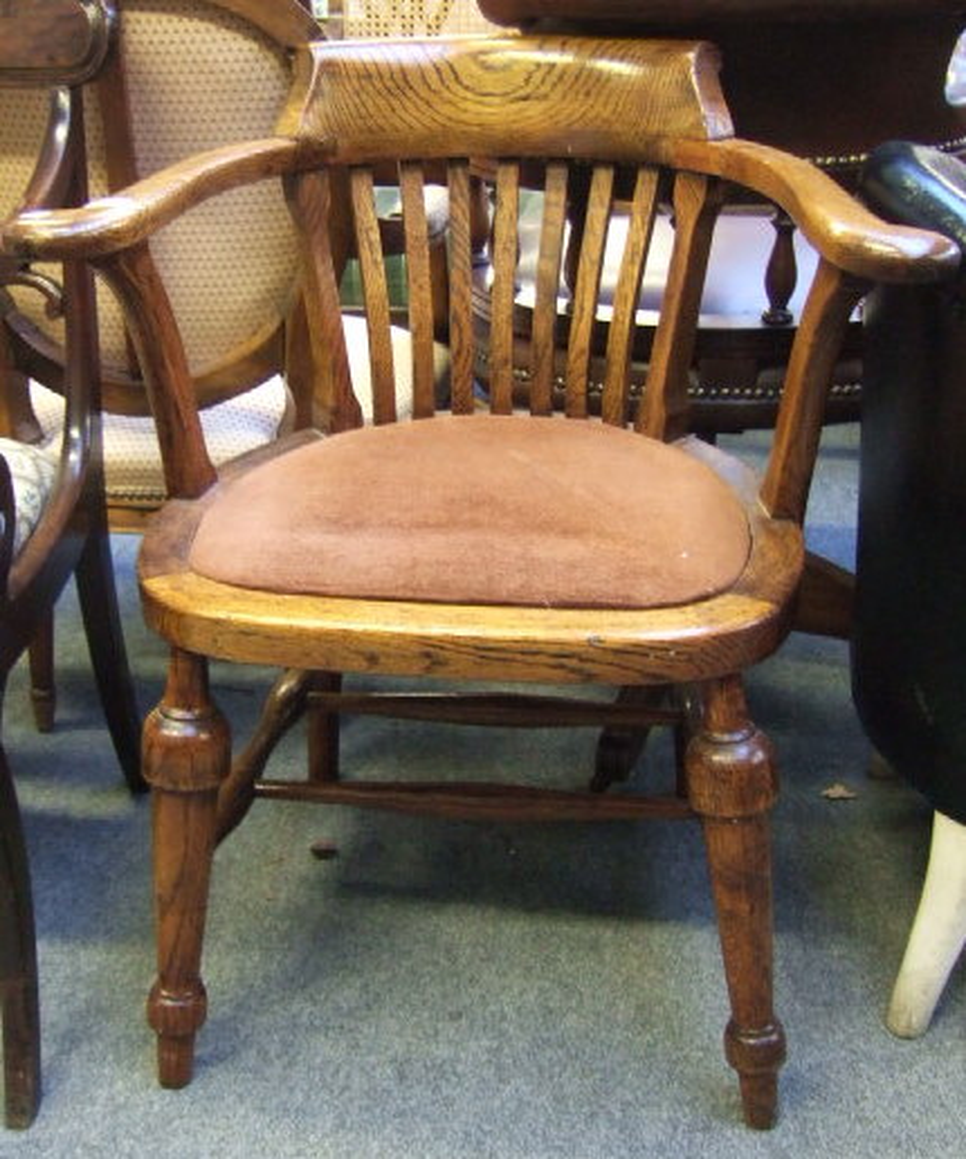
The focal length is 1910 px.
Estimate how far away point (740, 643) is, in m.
1.267
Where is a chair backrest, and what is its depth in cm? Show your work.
Position in the image: (558, 138)
Edge pixels: (25, 225), (949, 252)
Apparent span = √((949 - 25)² + (252 - 225)²) = 924 px
Physical span ≈ 73.7 cm
Depth = focal length · physical span / apparent span = 1910 · 73.7 / 924 = 152.3 cm
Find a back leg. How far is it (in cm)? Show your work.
Position in the image: (108, 650)
Edge pixels: (93, 504), (135, 791)
Apparent span = √((135 - 93)² + (791 - 504)²) = 290 px
Physical span ≈ 25.9 cm
Depth = focal length · physical span / apparent span = 1910 · 25.9 / 290 = 170.6 cm
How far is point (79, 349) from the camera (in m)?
1.511
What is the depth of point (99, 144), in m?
1.585
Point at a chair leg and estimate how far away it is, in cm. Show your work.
Position in the image: (742, 886)
Edge pixels: (724, 683), (764, 1128)
Apparent span = √((764 - 724)² + (1128 - 683)²) = 447 px
Physical span ≈ 31.4 cm
Depth = focal length · physical span / apparent span = 1910 · 31.4 / 447 = 134.2 cm
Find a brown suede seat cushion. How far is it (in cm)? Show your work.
Position in the image: (479, 519)
Edge pixels: (205, 515), (744, 519)
Apparent span = √((744 - 205)² + (519 - 515)²) = 539 px
Physical span ≈ 37.6 cm
Depth = focal length · physical span / apparent span = 1910 · 37.6 / 539 = 133.2 cm
